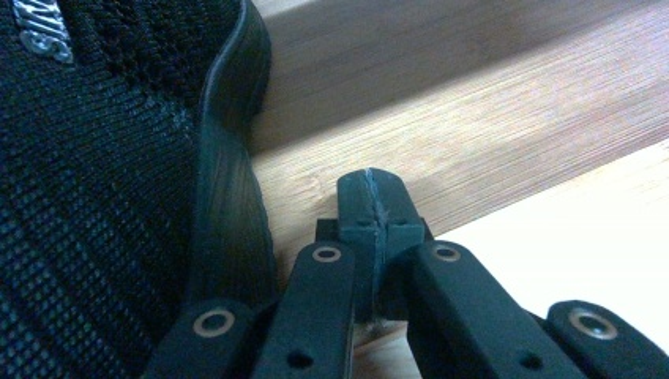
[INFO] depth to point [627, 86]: 13 cm
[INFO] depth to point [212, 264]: 7 cm
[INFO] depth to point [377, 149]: 13 cm
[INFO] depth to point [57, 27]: 6 cm
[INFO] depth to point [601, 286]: 10 cm
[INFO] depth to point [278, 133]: 14 cm
